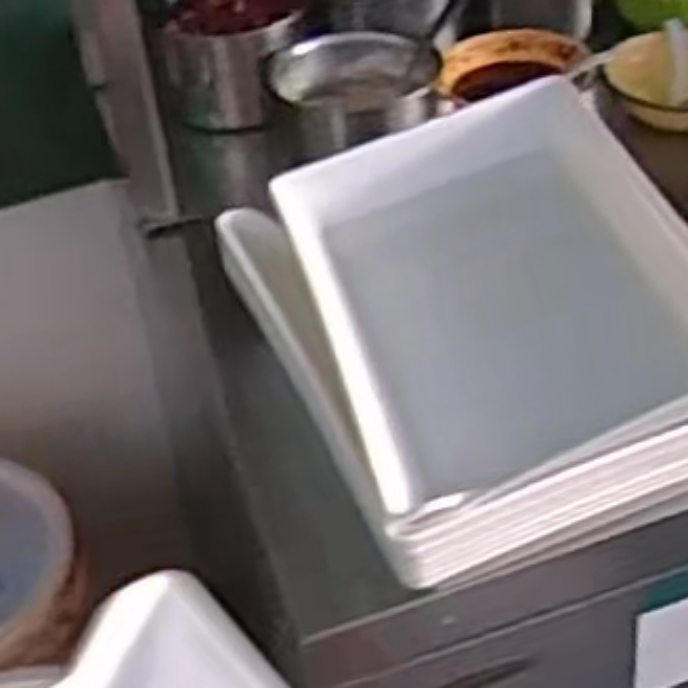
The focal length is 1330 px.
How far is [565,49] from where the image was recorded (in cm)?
126.3

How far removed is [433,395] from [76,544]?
57.1 cm

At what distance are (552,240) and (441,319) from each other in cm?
11.2

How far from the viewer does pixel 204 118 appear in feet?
4.344

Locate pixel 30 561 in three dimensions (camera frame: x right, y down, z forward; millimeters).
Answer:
(-333, 230, 1462)

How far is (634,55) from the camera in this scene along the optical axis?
1.223m

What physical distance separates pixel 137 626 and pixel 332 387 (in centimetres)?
26.1

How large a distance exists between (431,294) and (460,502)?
33.6 cm

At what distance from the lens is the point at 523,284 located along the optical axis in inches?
41.35

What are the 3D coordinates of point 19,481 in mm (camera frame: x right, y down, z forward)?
(-358, 151, 1517)

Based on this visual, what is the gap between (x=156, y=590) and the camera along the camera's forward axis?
615 mm

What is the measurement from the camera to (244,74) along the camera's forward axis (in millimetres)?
1293

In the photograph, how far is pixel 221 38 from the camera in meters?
1.283

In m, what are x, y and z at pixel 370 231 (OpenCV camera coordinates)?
(0.021, -0.089, 1.045)

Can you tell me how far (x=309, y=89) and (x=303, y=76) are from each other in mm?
14

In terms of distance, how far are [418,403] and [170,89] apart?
0.446 m

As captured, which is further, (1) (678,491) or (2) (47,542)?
(2) (47,542)

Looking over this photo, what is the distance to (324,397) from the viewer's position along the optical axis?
84.0 cm

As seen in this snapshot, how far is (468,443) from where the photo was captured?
1.087 m
